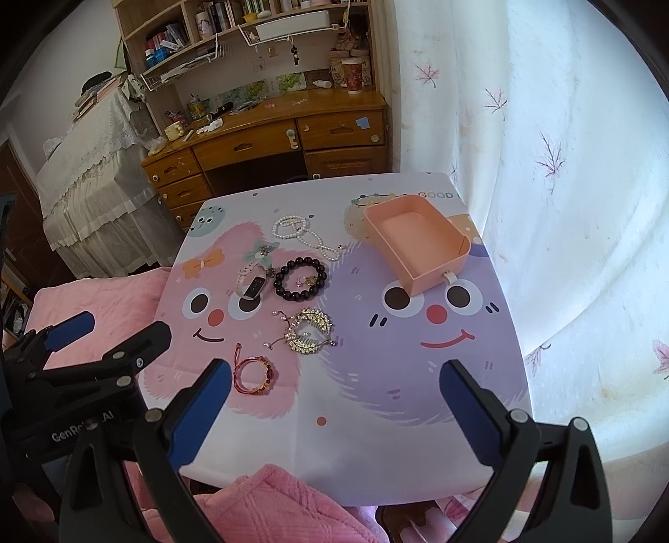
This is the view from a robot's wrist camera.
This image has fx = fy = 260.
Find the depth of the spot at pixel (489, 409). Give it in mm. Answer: 70 mm
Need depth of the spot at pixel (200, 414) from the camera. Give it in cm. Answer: 7.7 cm
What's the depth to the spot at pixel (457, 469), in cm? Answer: 24.0 cm
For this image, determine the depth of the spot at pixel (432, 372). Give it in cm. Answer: 32.0 cm
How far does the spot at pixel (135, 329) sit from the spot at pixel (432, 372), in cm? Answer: 78.7 cm
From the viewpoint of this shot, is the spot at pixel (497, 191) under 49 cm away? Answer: yes
